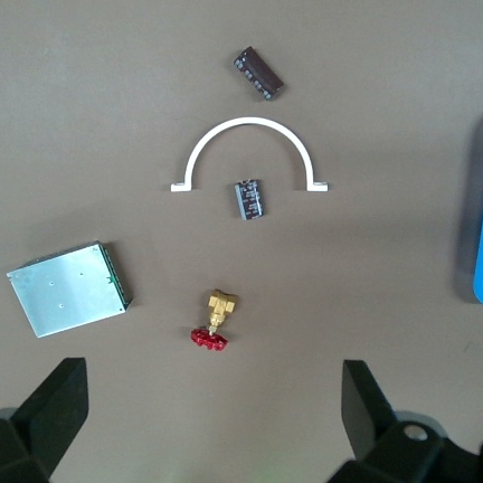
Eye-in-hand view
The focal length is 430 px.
Operator: How much should the hand move in the plane at right angles to the fingers to point right at the small capacitor located at (x=246, y=189), in meters?
Robot: 0.016 m right, 0.066 m up
Operator: How far must you still advance to be level with the small capacitor located at (x=246, y=189), in meters?
Robot: roughly 0.390 m
